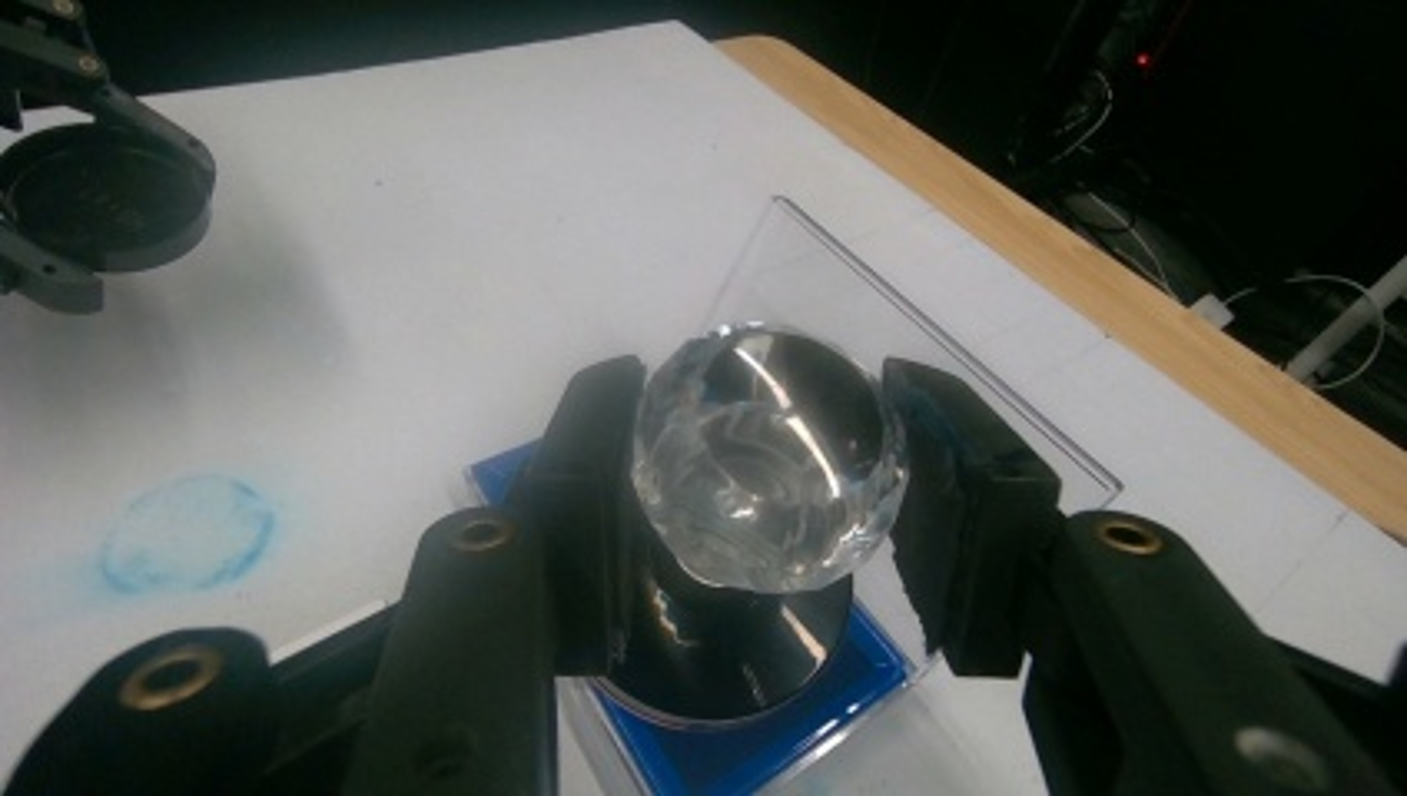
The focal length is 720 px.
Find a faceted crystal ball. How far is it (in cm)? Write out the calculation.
Location: (768, 472)
Opposite edges: (749, 587), (789, 331)
Apparent span = sqrt((789 - 749)**2 + (587 - 331)**2) = 259 px
Physical span ~ 3.4 cm
Distance from the camera = focal length * physical span / apparent span = 720 * 3.4 / 259 = 9.5 cm
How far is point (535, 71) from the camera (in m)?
0.473
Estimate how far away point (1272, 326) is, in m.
1.514
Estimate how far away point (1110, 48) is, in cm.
162.6
